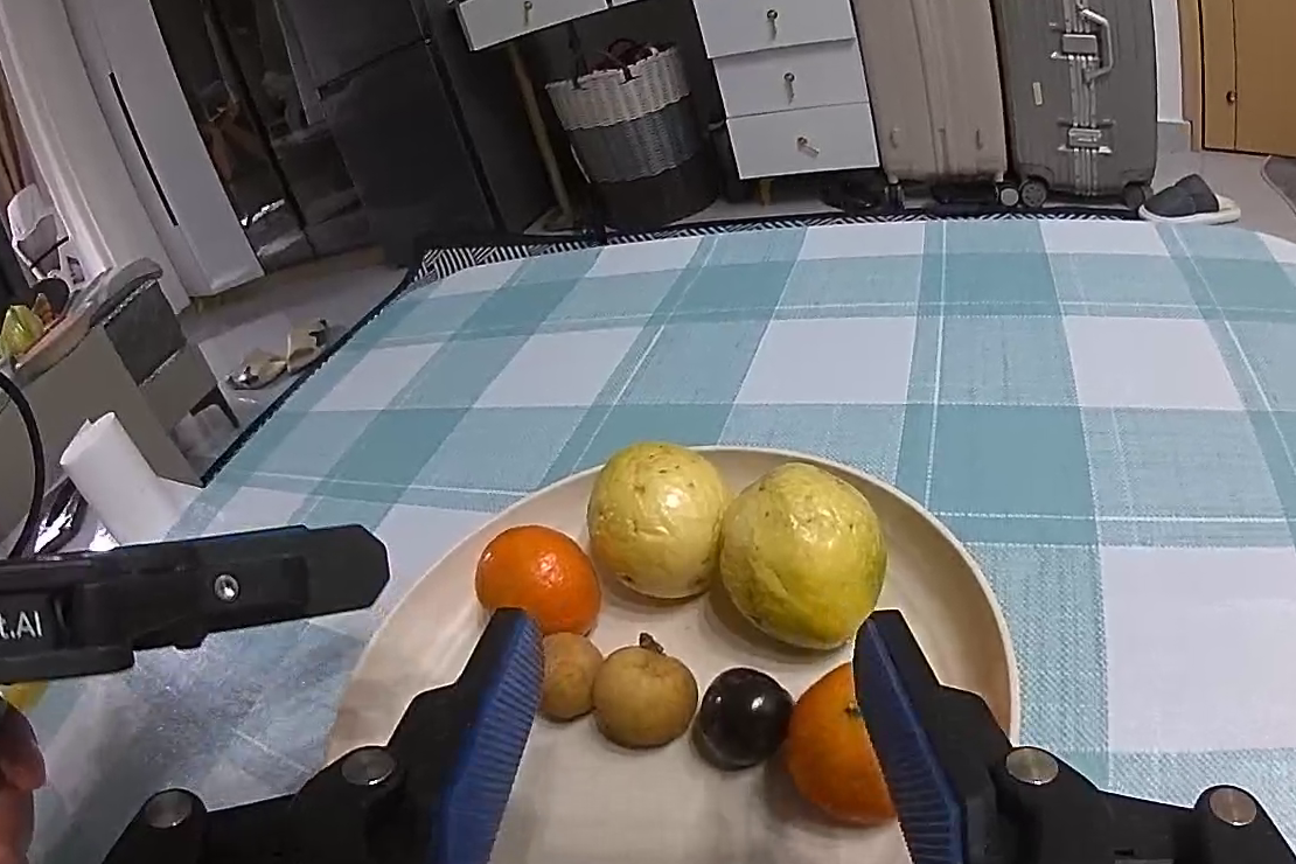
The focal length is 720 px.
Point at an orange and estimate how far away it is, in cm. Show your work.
Pixel: (537, 570)
Edges: (484, 551), (599, 607)
Span in the image = √((599 - 484)² + (607 - 551)²) = 128 px
Physical span ≈ 4.0 cm
Depth = focal length · physical span / span in the image = 720 · 4.0 / 128 = 22.5 cm
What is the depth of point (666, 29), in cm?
173.4
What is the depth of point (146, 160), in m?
2.170
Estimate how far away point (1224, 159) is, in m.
1.457
